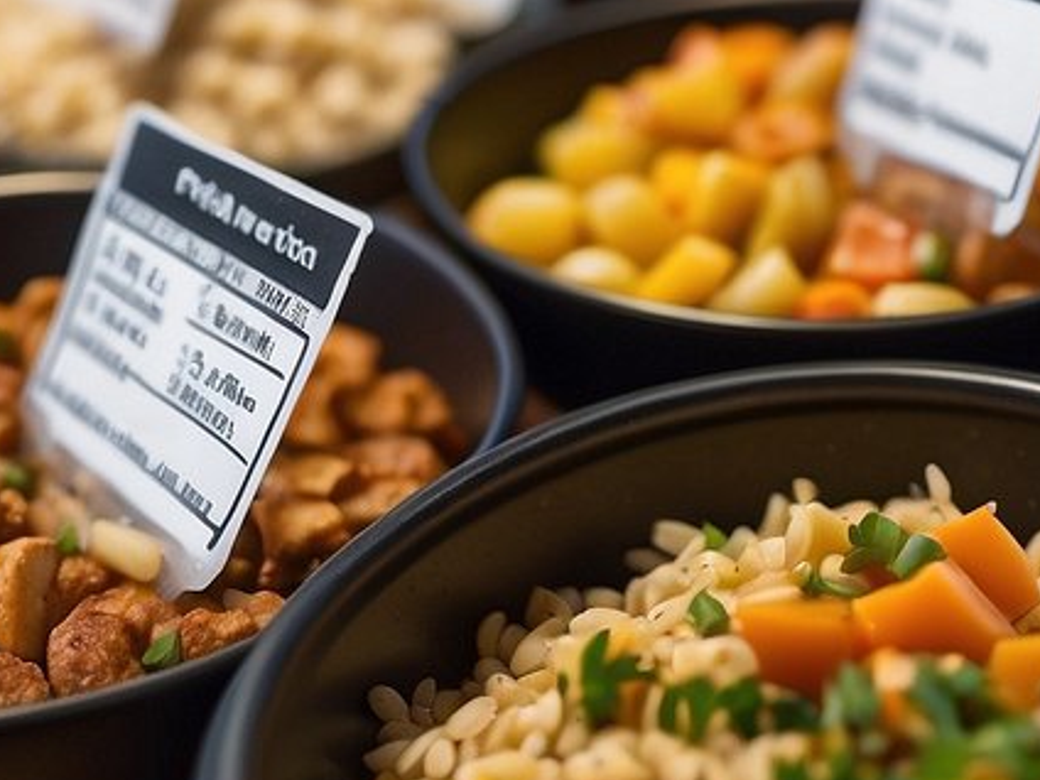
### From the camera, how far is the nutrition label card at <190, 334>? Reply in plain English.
Estimated at 54.5cm.

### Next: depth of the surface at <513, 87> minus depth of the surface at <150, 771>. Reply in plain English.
19.0cm more distance.

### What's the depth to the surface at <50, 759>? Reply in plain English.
Depth: 47.7cm.

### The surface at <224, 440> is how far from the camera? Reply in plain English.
That's 53.1cm.

